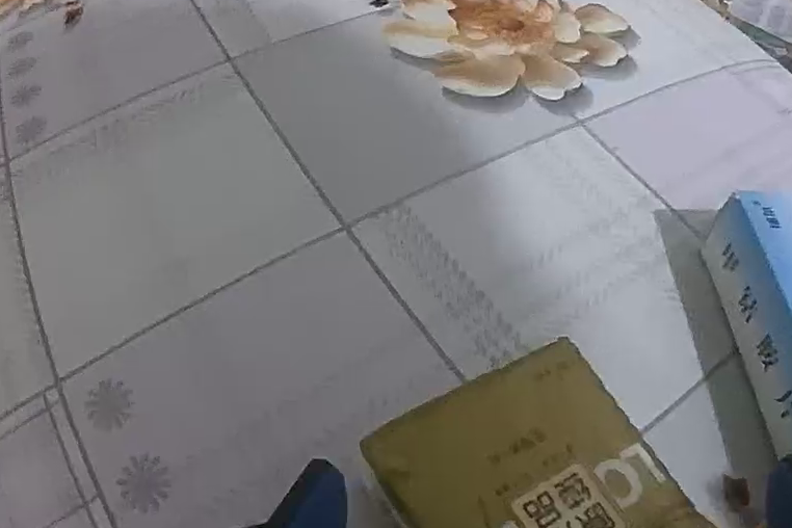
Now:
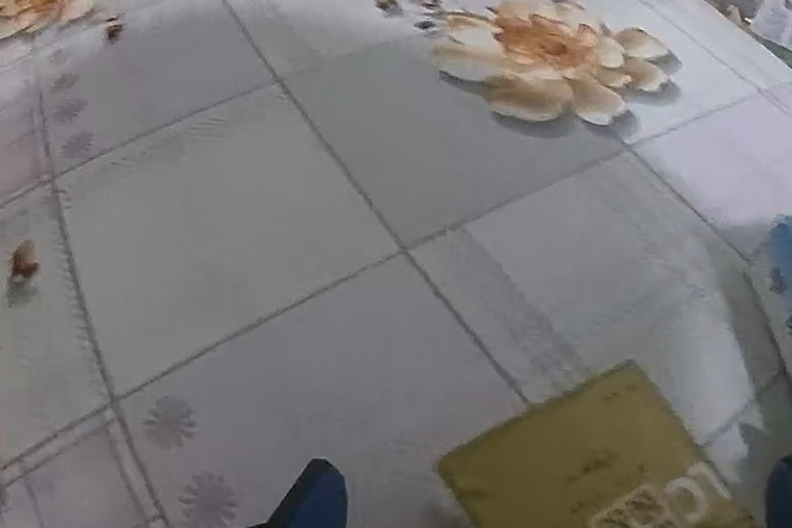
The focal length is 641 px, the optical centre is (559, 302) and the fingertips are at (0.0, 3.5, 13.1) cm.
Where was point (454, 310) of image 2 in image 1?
[392, 287]
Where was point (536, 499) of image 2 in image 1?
[461, 479]
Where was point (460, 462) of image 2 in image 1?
[385, 440]
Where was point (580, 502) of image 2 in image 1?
[505, 483]
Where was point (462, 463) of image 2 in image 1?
[386, 442]
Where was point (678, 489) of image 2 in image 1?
[609, 471]
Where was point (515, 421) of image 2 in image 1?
[442, 398]
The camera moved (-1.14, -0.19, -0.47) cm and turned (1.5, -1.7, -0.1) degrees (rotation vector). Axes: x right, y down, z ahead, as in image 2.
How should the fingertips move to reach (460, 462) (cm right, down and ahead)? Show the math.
In image 1: (385, 440)
Lens distortion: too large to triangulate
Estimated depth ≈ 12.7 cm
Right of the camera = (x - centre x) * depth / focal length = (460 - 559) * 12.7 / 641 = -2.0 cm
Down from the camera = (y - centre y) * depth / focal length = (462 - 302) * 12.7 / 641 = 3.2 cm
From the fingertips = (right, down, depth) - fingertips = (-2.0, 3.2, 12.7) - (0.0, 3.5, 13.1) = (-2.0, -0.3, -0.4) cm
Is that point where the fingertips would close? yes
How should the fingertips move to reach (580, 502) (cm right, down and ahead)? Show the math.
In image 1: (505, 483)
Lens distortion: small
Without the rotation = (505, 483) rotated by (-1.5, 1.7, 0.1) degrees = (523, 501)
Disparity in x = 523 - 580 = -57 px
Pixels from centre = 523 - 559 = -36 px
Depth = (focal length * move right - pixels from centre * move ahead) / disparity = (641 * (-1.14) - (-36) * (-0.47)) / (-57) = (-730.74 - 16.92) / (-57) = -747.66 / (-57) = 13.1 cm
Right of the camera = (x - centre x) * depth / focal length = (580 - 559) * 13.1 / 641 = 0.4 cm
Down from the camera = (y - centre y) * depth / focal length = (502 - 302) * 13.1 / 641 = 4.1 cm
From the fingertips = (right, down, depth) - fingertips = (0.4, 4.1, 13.1) - (0.0, 3.5, 13.1) = (0.4, 0.6, 0.0) cm
Is that point where the fingertips would close? yes
